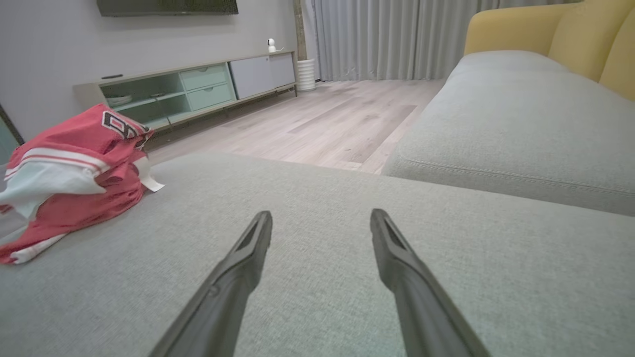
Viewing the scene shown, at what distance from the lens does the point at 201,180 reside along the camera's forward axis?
379 millimetres

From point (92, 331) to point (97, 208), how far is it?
0.179 meters

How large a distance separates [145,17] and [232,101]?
846mm

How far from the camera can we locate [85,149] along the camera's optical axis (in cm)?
28.4

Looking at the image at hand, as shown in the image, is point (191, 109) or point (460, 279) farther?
point (191, 109)

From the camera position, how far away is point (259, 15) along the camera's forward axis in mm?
2633

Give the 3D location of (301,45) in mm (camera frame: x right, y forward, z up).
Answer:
(-200, 3016, 1904)

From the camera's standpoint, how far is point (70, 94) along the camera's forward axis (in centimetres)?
152.1

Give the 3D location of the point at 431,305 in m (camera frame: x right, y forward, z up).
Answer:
(0.030, 0.063, -0.028)

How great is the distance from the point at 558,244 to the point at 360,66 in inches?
148.92

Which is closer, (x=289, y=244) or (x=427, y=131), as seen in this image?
(x=289, y=244)

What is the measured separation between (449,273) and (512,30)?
2.642m

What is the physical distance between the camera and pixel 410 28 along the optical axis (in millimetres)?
2919

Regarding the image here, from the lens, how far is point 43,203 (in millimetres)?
277

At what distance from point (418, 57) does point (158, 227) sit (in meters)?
3.594

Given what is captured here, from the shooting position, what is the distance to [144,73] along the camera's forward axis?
5.411 feet

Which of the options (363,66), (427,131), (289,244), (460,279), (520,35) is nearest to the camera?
(460,279)

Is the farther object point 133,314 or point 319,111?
point 319,111

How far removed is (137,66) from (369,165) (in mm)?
1924

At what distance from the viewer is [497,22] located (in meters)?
1.914

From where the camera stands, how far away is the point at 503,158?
403 mm

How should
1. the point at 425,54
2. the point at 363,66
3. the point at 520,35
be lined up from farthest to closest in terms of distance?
1. the point at 363,66
2. the point at 425,54
3. the point at 520,35

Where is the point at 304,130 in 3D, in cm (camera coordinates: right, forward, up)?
(-9.9, 177.8, 49.9)
